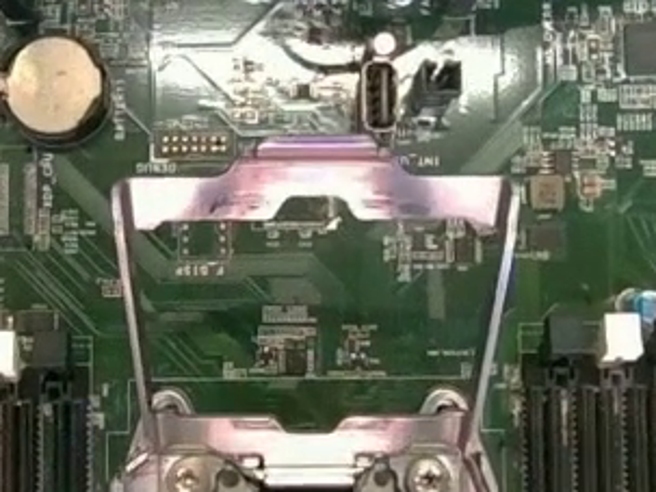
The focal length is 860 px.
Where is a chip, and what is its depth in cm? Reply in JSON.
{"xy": [650, 46], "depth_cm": 17.6}
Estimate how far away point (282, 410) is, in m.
0.173
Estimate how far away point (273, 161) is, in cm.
12.5
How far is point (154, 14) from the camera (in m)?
0.179
